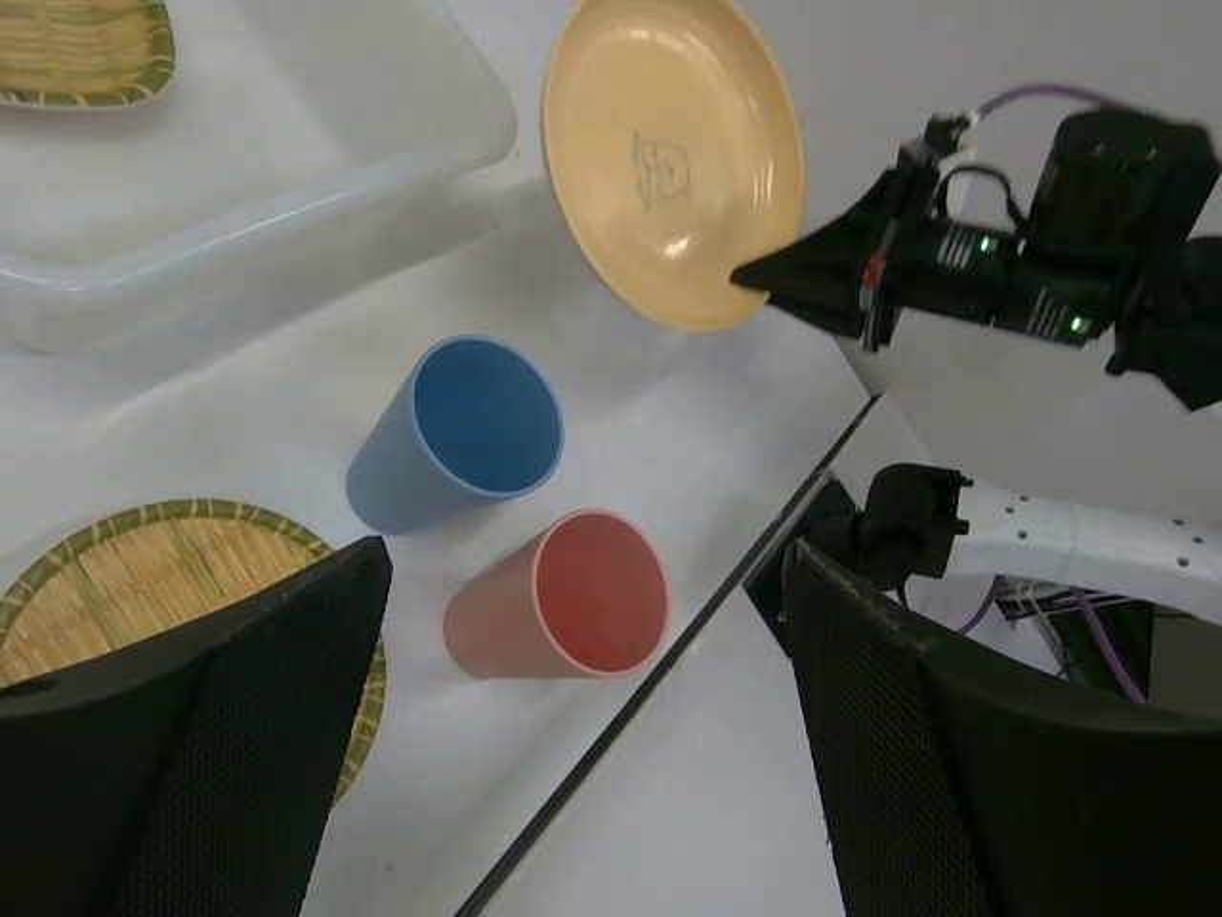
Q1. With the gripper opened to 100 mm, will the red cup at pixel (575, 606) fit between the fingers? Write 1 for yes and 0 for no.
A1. 1

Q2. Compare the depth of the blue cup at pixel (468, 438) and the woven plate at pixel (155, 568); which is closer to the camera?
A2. Of the blue cup at pixel (468, 438) and the woven plate at pixel (155, 568), the lower depth value goes to the woven plate.

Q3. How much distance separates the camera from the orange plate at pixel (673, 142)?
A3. Seen from the camera, the orange plate at pixel (673, 142) lies at a depth of 447 mm.

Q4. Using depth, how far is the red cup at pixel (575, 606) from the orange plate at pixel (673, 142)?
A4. Straight-line distance, the red cup at pixel (575, 606) to the orange plate at pixel (673, 142): 284 mm.

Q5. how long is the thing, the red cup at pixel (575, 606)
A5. Based on the photo, the length of the red cup at pixel (575, 606) is estimated at 125 mm.

